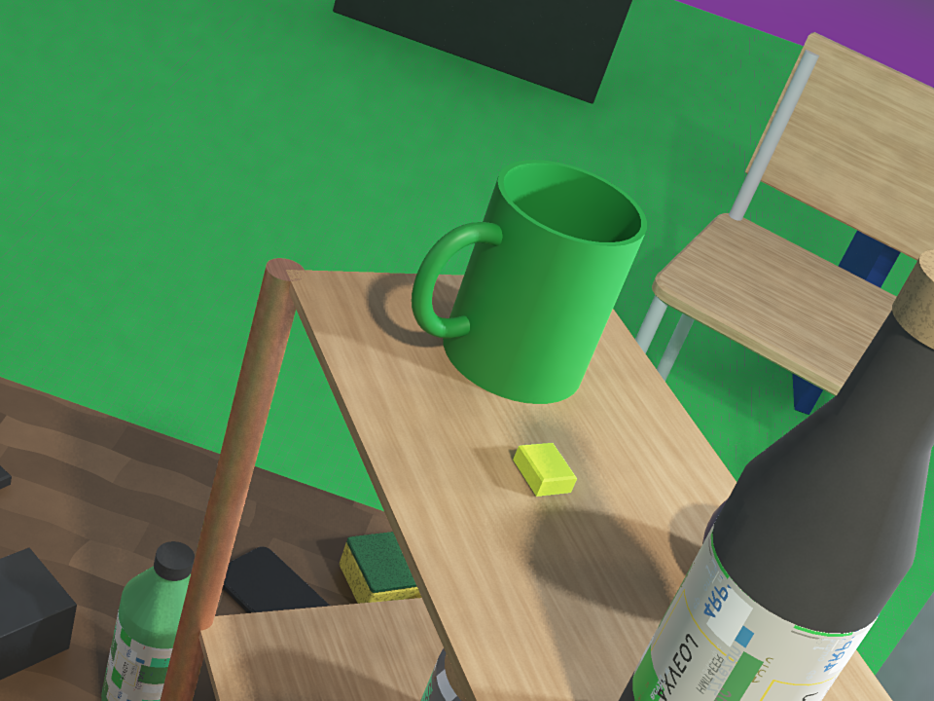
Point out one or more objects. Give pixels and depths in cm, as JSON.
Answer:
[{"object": "mug", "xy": [534, 280], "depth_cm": 63.2}, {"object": "bottle", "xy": [148, 626], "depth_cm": 104.3}]

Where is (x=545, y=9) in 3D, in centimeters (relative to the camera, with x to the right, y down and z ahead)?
(23.2, -101.2, 396.0)

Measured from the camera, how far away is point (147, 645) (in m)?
1.05

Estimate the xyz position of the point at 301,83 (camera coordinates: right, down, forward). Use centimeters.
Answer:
(-45.1, -72.6, 362.7)

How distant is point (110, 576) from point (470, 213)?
2.18 meters

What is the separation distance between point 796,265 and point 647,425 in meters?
1.95

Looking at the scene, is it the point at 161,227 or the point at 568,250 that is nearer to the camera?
the point at 568,250

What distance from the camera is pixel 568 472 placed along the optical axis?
61.9cm

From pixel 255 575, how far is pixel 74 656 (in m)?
0.19

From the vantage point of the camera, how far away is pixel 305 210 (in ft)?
10.16

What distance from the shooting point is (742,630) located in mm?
428

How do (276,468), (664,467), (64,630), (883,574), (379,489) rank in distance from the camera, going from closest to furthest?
(883,574)
(379,489)
(664,467)
(64,630)
(276,468)

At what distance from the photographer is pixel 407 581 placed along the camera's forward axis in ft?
4.21

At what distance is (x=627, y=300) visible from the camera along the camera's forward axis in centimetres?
319.8

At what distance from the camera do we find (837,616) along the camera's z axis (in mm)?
416

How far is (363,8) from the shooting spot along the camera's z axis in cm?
405.8

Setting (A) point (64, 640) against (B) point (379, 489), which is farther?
(A) point (64, 640)

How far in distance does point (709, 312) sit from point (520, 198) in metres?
1.68
